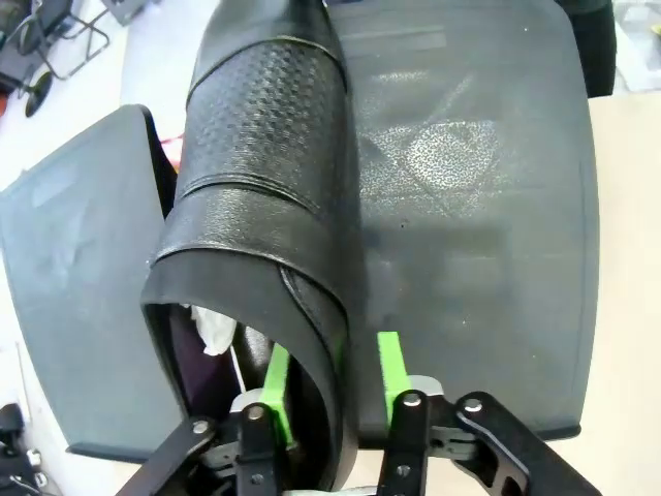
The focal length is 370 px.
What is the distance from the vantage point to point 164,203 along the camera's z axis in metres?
0.207

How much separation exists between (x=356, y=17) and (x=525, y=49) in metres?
0.090

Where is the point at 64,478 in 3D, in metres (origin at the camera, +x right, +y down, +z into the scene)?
(-1.593, 1.328, 1.507)

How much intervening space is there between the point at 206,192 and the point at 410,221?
0.101 metres

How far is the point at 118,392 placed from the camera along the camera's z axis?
0.235 metres

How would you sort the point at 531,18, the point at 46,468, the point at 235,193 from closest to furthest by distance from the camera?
the point at 235,193 → the point at 531,18 → the point at 46,468

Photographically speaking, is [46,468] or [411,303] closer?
[411,303]

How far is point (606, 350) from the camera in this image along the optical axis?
0.730 feet

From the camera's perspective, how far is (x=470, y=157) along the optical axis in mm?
168

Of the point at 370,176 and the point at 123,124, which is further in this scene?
the point at 123,124

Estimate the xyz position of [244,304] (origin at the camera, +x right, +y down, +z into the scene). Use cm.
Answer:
(-2.4, 1.3, 9.8)

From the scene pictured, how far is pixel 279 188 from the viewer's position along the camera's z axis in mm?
118

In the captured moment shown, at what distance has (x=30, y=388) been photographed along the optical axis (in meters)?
1.621

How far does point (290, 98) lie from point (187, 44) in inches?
70.73

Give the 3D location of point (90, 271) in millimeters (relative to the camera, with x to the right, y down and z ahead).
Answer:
(-170, 12, 225)

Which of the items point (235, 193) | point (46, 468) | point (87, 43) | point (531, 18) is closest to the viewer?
point (235, 193)

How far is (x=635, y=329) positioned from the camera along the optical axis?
8.56 inches

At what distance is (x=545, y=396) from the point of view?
17.5 centimetres

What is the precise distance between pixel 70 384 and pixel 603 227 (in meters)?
0.447

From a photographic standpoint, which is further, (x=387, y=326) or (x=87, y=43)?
(x=87, y=43)

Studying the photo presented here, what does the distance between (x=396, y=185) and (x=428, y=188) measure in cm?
1.6

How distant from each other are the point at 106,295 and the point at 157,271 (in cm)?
16.1

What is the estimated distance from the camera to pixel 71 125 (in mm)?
1690
